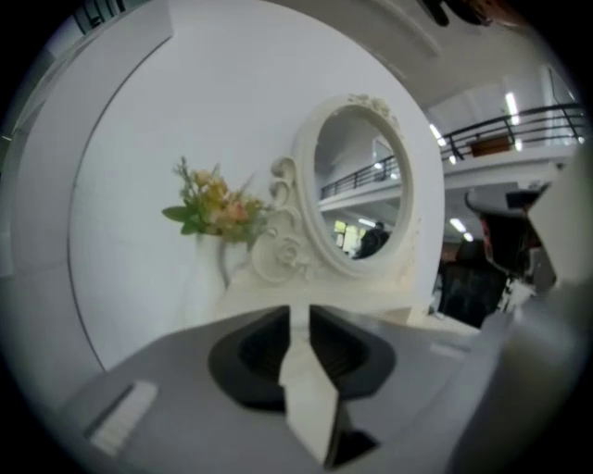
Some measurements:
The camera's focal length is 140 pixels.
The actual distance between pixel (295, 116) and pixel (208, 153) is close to 26.2 centimetres.
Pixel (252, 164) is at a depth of 30.9 centimetres.
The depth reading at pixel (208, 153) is 27.6 centimetres.
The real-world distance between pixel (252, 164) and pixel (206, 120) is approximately 19.0 centimetres.
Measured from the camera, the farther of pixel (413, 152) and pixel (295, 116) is pixel (413, 152).
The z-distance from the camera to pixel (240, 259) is 32.4 centimetres.
